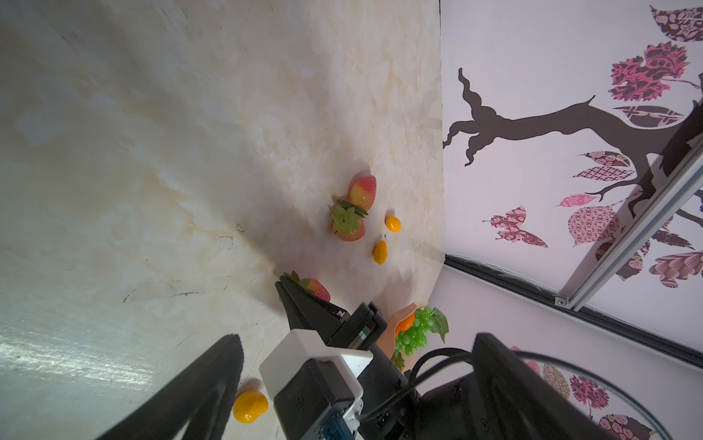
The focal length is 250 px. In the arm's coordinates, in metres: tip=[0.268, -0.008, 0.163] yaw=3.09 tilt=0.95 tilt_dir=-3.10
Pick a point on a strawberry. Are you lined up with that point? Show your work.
Strawberry: pixel (362, 191)
Where the gripper would land if lowered vertically: (184, 237)
Offset right in the picture: about 0.189 m
Offset up in the picture: about -0.014 m (measured parallel to the ground, though from here the point appears above the landing spot)
Picture right, in the arm's axes = (cos(yaw), sin(yaw)) = (cos(3.09), sin(3.09)) = (-0.999, 0.052)
Picture up, in the arm's axes = (-sin(yaw), cos(yaw)) = (-0.052, -0.999)
Move = offset right * picture right + offset up * picture up = 0.189 * (-0.999, 0.052) + (-0.014) * (-0.052, -0.999) = (-0.188, 0.024) m
Target = tip + move = (0.268, -0.008) + (-0.188, 0.024) = (0.080, 0.016) m
Length of the move = sqrt((-0.188)^2 + 0.024^2) = 0.190 m
Lined up (within 0.02 m)? 0.190 >= 0.02, so no
